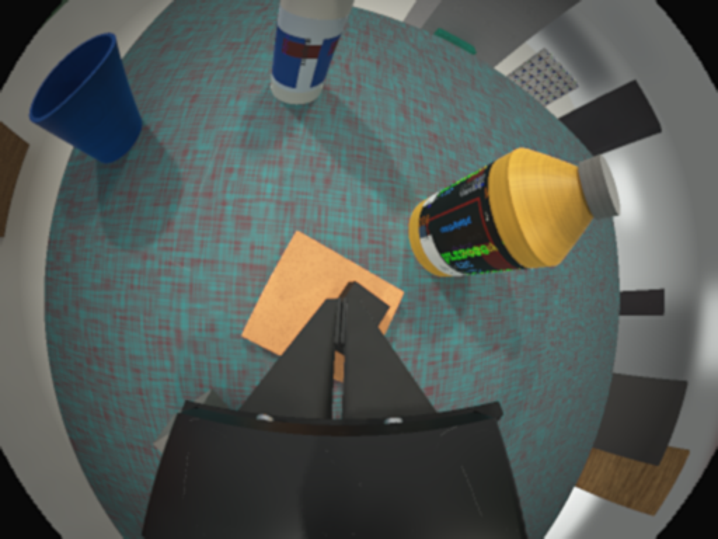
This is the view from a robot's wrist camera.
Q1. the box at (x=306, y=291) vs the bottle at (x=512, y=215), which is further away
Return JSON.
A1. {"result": "box"}

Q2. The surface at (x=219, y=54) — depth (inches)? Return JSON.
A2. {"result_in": 5.9}

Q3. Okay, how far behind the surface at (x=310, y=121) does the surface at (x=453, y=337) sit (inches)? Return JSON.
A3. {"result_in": 1.0}

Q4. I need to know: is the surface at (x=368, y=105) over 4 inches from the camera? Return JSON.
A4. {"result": true}

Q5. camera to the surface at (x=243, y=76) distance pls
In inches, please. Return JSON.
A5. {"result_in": 6.2}

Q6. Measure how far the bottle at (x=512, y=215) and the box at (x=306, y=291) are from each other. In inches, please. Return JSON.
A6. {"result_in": 4.6}

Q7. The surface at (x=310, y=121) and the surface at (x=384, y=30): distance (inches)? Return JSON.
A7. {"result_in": 8.2}

